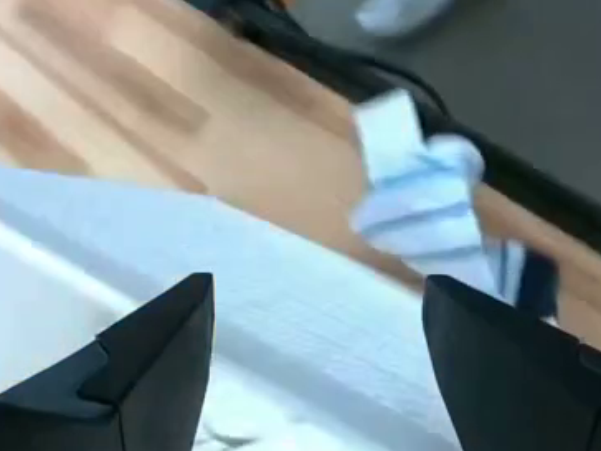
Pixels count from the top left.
The z-distance from the camera to pixel column 265, row 218 is thirteen inches.
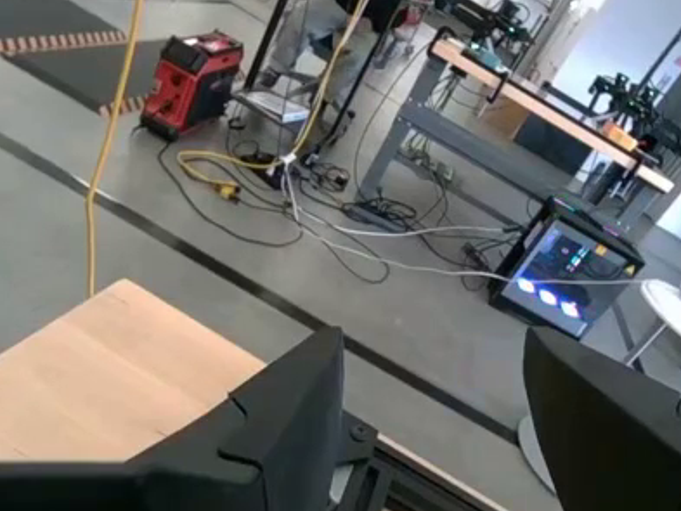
The z-distance from the camera to pixel column 369, row 203 is one hundred ten inches.
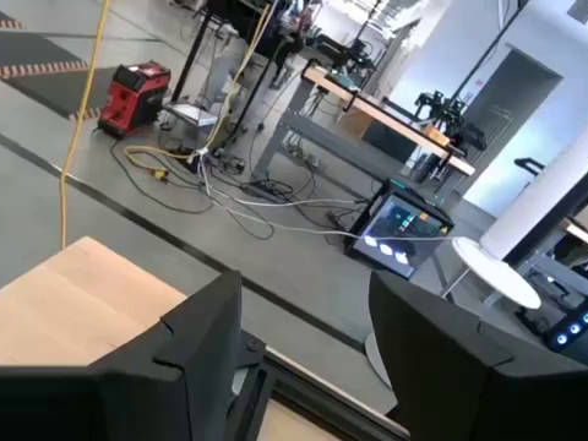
The z-distance from the camera to pixel column 237, row 118 is one hundred eighteen inches.
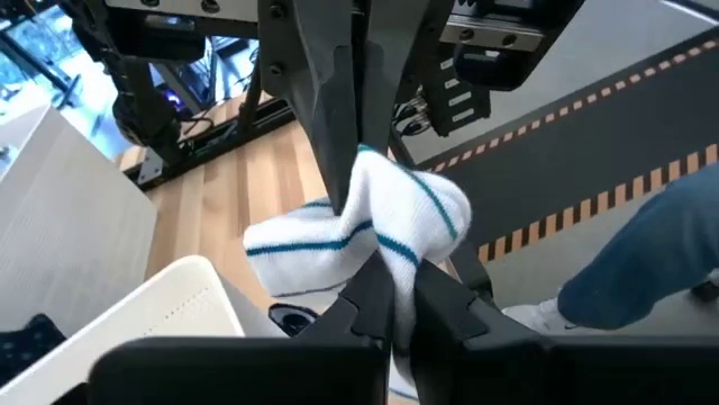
The z-distance from the camera to pixel column 569, row 291 is thirty-six inches.
